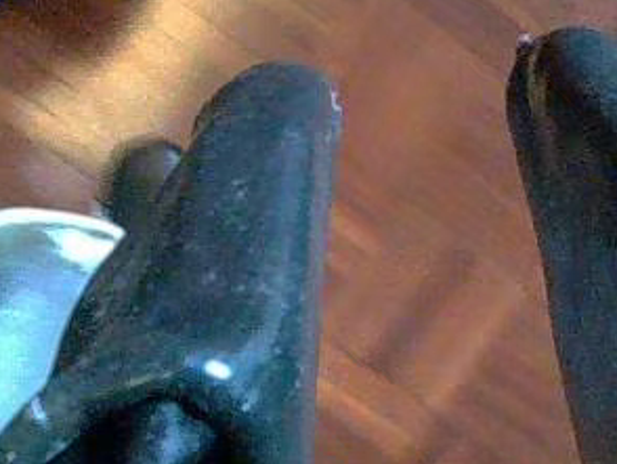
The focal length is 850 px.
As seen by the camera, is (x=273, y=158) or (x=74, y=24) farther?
(x=74, y=24)

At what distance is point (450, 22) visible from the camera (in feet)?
2.043

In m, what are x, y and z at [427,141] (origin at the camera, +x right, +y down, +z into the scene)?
(0.091, -0.069, 0.641)

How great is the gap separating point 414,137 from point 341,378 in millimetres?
199

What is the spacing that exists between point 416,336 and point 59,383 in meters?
0.624

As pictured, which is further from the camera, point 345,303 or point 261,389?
point 345,303

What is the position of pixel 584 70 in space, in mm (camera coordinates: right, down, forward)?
(27, -15, 78)

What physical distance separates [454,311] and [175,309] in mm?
622

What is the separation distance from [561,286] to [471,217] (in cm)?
58.2

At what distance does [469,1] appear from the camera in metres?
0.619

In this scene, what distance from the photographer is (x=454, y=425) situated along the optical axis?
68.6 centimetres

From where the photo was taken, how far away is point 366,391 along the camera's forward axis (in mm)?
682

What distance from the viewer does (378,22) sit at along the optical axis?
62.3 cm

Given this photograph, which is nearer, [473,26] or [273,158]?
[273,158]

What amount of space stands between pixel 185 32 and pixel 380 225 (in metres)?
0.207

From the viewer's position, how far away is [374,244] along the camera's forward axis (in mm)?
658

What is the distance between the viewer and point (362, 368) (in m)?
0.679

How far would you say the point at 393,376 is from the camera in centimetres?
68.0

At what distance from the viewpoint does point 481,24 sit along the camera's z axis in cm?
62.2

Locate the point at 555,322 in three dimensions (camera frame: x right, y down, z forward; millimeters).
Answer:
(25, 9, 83)

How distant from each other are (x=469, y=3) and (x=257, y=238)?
23.41 inches
